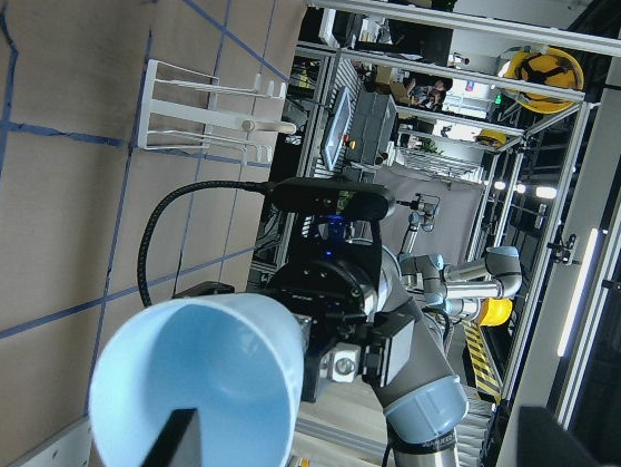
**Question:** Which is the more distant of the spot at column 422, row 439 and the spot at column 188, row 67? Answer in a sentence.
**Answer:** From the camera's viewpoint, the farther of the spot at column 422, row 439 and the spot at column 188, row 67 is the spot at column 188, row 67.

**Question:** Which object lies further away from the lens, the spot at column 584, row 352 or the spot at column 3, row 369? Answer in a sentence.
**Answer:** From the camera's viewpoint, the farther of the spot at column 584, row 352 and the spot at column 3, row 369 is the spot at column 584, row 352.

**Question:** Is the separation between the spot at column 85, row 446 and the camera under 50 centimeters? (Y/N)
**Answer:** N

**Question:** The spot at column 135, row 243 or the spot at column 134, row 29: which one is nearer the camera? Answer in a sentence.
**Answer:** Between the spot at column 135, row 243 and the spot at column 134, row 29, the one more in the foreground is the spot at column 134, row 29.

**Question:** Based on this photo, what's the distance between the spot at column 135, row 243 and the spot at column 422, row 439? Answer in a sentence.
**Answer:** From the spot at column 135, row 243 to the spot at column 422, row 439 it is 56.7 centimeters.

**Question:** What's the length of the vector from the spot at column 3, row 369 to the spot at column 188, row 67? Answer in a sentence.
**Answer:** The distance of the spot at column 3, row 369 from the spot at column 188, row 67 is about 53.3 centimeters.

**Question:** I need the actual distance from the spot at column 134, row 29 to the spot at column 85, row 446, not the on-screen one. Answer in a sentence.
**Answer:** As the crow flies, the spot at column 134, row 29 to the spot at column 85, row 446 is 63.6 centimeters.

